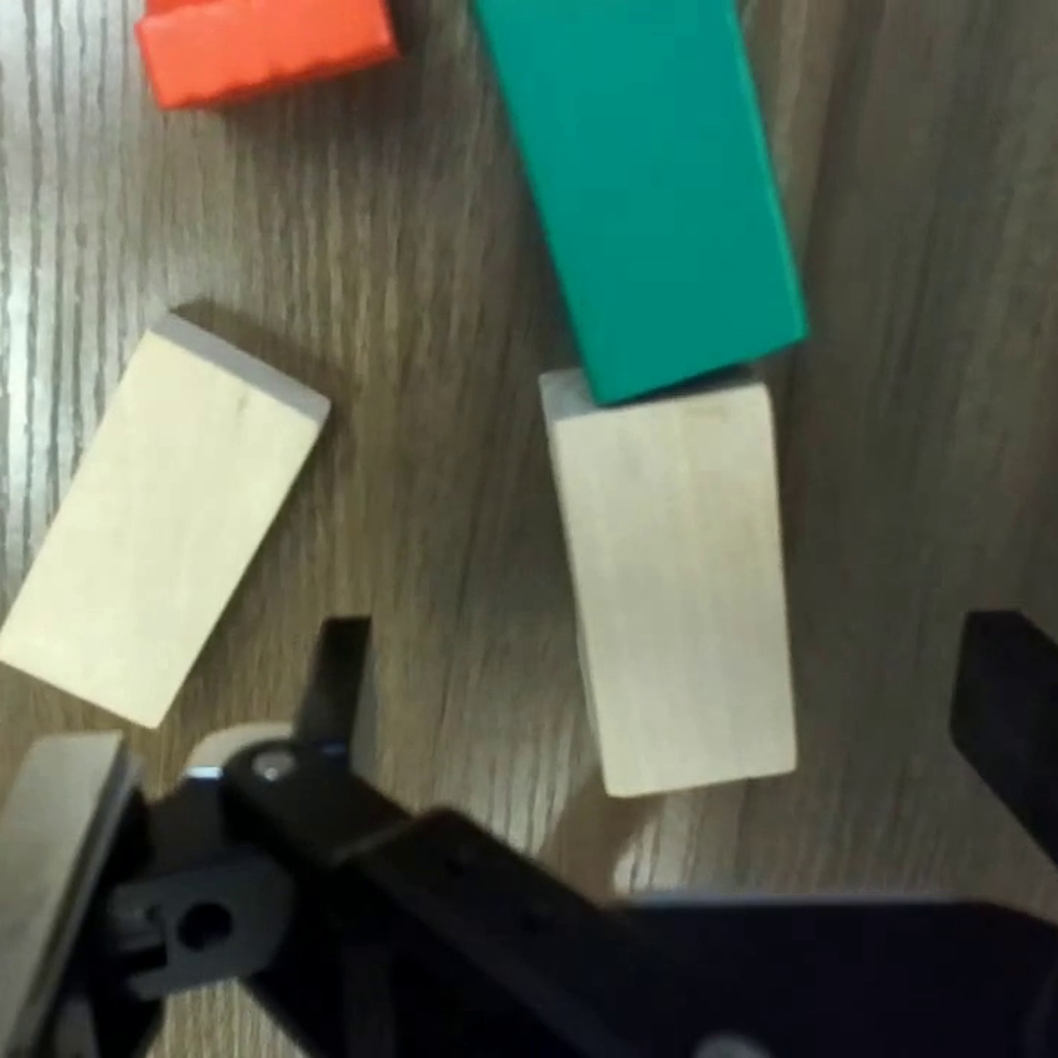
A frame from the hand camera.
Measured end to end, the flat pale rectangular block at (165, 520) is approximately 62 mm.
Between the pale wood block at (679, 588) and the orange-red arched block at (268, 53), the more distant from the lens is the pale wood block.
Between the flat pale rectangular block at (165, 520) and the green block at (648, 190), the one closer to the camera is the green block.
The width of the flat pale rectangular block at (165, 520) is 29 mm.
